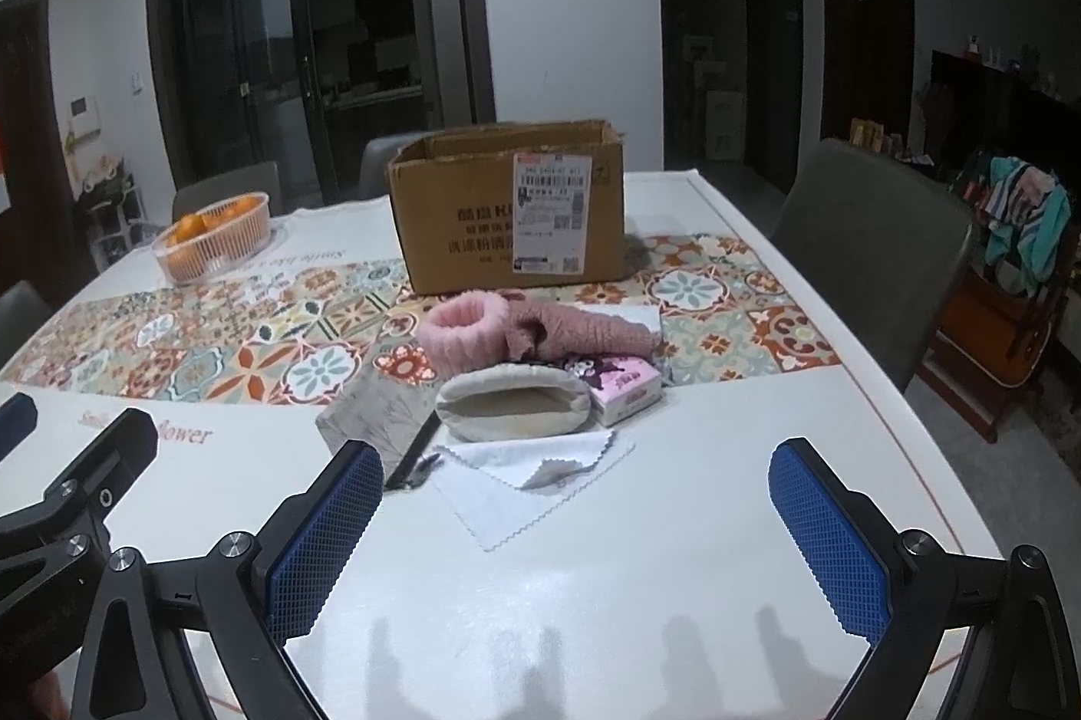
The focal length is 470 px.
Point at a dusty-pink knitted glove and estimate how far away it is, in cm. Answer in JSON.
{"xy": [595, 334], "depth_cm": 33.7}
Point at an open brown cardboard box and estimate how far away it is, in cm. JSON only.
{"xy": [507, 214], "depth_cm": 45.2}
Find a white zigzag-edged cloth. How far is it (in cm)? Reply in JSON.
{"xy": [522, 478], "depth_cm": 28.7}
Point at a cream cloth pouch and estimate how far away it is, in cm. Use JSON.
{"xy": [515, 403], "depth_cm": 32.1}
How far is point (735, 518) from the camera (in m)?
0.25
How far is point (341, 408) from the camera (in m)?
0.30
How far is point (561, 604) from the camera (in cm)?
21.4
